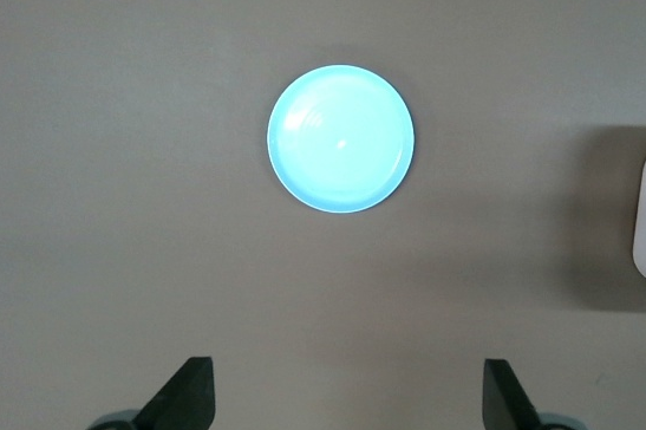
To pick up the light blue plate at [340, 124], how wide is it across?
18.5 cm
